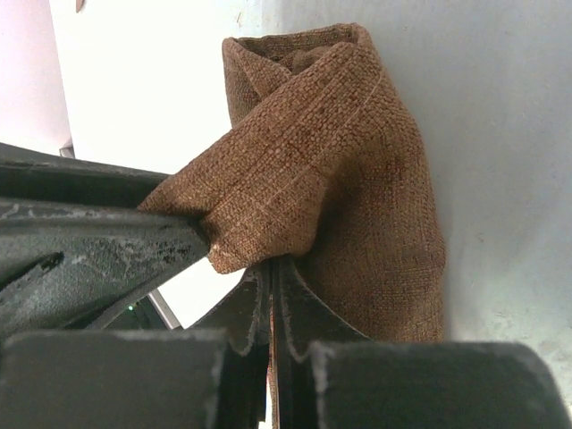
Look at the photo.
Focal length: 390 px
How much distance separates the camera from the spot at pixel <177, 154>? -> 25.0cm
the depth at the spot at pixel <38, 70>? -> 48.7cm
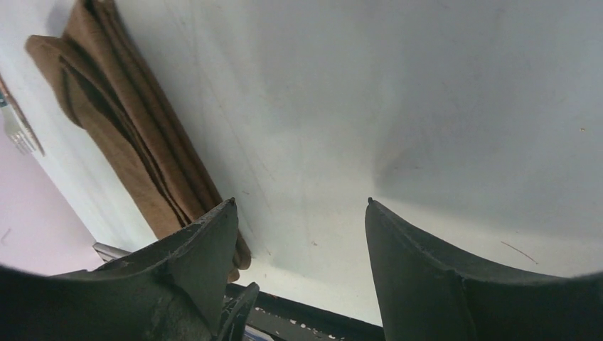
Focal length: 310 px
How much distance separates the camera from the spot at pixel <390, 114>? -> 13.1cm
the depth at the spot at pixel <212, 155>? -> 22.9cm
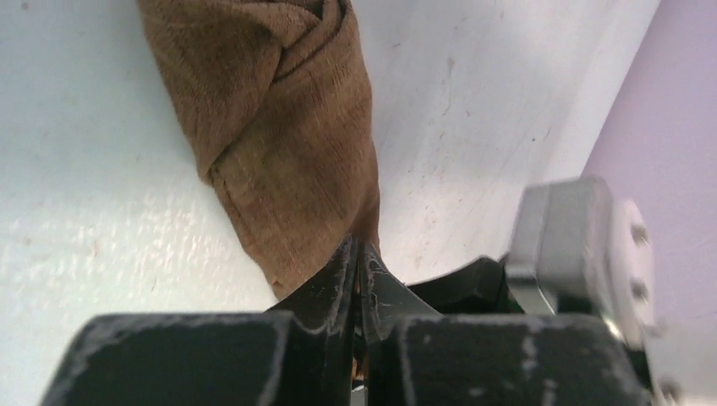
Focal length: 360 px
How much distance separates the camera from the spot at pixel <362, 90>? -> 14.6cm
the depth at the spot at pixel <108, 100>? -> 12.1cm
